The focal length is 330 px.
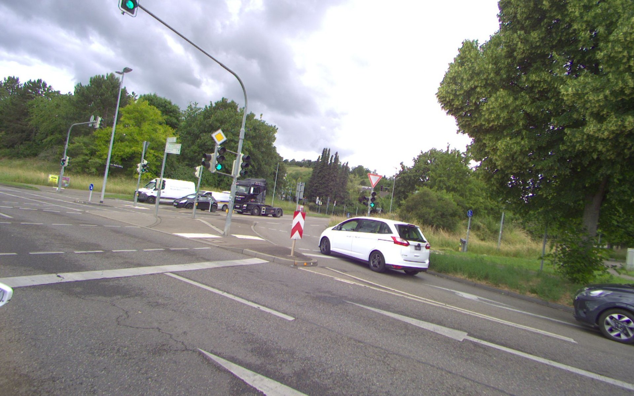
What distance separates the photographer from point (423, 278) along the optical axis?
10426mm

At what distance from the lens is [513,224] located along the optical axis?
3546cm

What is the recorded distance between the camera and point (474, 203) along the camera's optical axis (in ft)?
105

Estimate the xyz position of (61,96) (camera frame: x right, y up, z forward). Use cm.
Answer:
(-4403, 1820, 5582)

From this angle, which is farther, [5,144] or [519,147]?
[5,144]

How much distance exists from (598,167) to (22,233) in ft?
50.0

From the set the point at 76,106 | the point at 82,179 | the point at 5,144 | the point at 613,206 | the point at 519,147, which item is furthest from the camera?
the point at 5,144

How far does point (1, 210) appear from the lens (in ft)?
36.9

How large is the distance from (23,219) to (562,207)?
17921 mm

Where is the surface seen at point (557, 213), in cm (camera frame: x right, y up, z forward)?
(816, -21, 1110)

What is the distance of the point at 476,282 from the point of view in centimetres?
1065

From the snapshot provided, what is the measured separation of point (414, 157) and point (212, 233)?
39530 mm

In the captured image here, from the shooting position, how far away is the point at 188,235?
11.3 metres

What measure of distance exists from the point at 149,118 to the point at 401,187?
38.0 m

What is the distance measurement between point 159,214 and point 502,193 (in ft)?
56.3

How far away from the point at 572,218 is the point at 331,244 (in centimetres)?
796

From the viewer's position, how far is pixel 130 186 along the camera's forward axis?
39.0 metres

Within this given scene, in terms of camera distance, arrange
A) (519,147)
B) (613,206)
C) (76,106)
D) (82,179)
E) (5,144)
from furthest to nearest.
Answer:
1. (5,144)
2. (76,106)
3. (82,179)
4. (613,206)
5. (519,147)

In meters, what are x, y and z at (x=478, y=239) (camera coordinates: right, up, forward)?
(13.37, -2.60, 27.13)

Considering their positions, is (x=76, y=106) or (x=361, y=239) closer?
(x=361, y=239)

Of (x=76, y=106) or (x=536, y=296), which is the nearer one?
(x=536, y=296)

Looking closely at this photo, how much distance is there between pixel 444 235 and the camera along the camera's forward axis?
23697 millimetres

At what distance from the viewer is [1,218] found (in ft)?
30.8
